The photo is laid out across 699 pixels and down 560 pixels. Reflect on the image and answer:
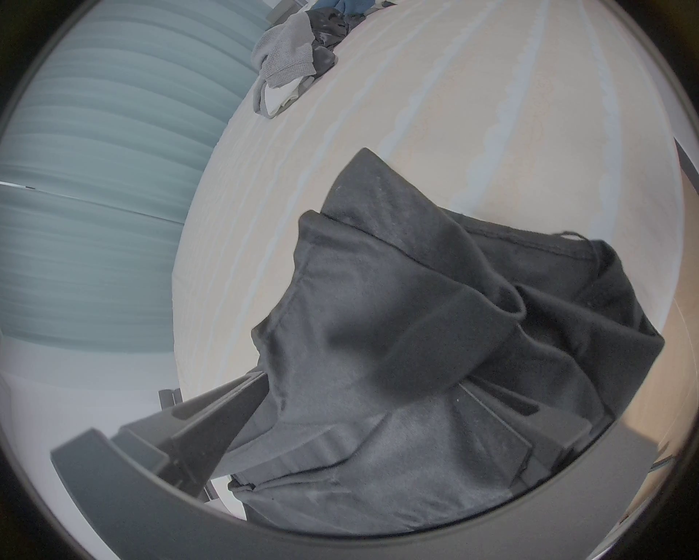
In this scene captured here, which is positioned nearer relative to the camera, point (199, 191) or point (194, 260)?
point (194, 260)

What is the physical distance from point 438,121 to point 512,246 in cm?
10.6

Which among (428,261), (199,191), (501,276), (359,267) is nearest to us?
(501,276)

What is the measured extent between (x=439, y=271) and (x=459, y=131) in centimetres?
10.2

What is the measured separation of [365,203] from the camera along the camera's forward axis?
127 millimetres

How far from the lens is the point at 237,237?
10.92 inches

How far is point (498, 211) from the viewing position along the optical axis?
8.4 centimetres

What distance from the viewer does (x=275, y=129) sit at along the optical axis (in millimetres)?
268

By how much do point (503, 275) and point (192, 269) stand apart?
30.24 inches

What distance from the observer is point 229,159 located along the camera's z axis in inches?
17.40

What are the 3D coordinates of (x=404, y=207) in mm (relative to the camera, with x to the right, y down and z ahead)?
(34, -45, 110)

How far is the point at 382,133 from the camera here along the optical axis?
5.29 inches

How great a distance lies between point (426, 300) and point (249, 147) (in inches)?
18.56

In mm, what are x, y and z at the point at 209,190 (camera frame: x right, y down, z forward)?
(-525, -335, 564)

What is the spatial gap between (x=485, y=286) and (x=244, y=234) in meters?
0.30

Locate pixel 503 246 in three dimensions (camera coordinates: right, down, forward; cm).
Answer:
(8.0, -1.8, 8.0)

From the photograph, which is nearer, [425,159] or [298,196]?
[425,159]

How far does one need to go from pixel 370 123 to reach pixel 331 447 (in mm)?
280

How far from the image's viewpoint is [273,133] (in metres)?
0.27

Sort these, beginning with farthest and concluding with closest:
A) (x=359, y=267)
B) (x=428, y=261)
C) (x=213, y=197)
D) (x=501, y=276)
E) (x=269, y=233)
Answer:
(x=213, y=197), (x=269, y=233), (x=359, y=267), (x=428, y=261), (x=501, y=276)

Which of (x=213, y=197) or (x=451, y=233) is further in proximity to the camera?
(x=213, y=197)

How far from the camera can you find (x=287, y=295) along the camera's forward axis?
16.6cm

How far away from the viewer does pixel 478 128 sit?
89 millimetres
